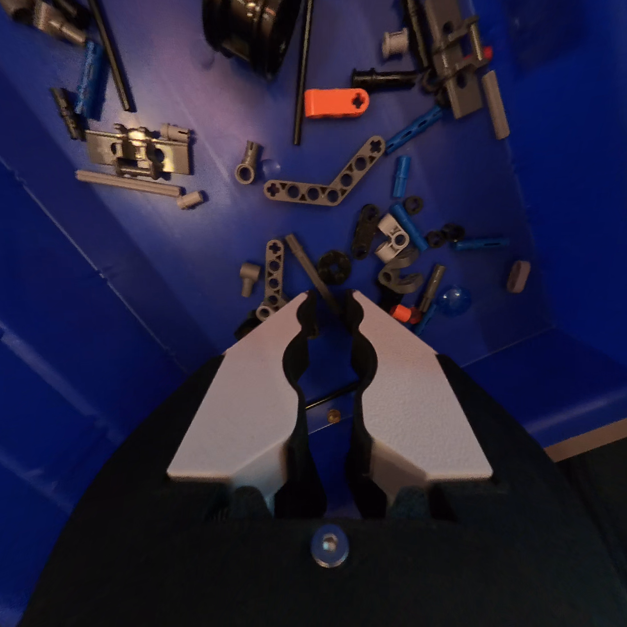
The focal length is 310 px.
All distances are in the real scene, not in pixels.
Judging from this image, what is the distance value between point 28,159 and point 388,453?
17.4cm

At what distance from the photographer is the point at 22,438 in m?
0.101

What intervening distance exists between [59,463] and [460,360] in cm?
17.5

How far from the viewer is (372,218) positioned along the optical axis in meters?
0.134

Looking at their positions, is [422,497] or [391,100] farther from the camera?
[391,100]

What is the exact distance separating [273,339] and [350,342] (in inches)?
2.77

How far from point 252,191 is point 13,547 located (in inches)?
5.45

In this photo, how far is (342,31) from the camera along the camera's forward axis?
4.62 inches

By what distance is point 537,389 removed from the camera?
0.133 m

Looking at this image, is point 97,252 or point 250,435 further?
point 97,252

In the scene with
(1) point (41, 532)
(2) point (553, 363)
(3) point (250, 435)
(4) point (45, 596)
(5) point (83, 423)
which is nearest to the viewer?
(4) point (45, 596)

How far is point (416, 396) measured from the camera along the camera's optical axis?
0.078 metres

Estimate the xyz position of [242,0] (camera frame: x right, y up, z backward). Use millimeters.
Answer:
(-19, 87, -94)

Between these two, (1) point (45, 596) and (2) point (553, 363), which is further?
(2) point (553, 363)

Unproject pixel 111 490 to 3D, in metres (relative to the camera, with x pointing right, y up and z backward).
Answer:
(-0.038, -0.034, -0.061)

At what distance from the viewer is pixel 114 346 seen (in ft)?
0.468

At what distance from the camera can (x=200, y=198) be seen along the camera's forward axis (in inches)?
5.32

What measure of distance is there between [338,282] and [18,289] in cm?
12.0

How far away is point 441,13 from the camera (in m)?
0.110

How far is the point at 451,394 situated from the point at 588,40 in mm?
101

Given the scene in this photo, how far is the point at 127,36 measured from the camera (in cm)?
12.1

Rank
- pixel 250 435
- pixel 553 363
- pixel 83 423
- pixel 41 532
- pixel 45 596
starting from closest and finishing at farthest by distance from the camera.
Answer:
1. pixel 45 596
2. pixel 250 435
3. pixel 41 532
4. pixel 83 423
5. pixel 553 363

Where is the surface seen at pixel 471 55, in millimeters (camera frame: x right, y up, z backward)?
(56, 91, -112)
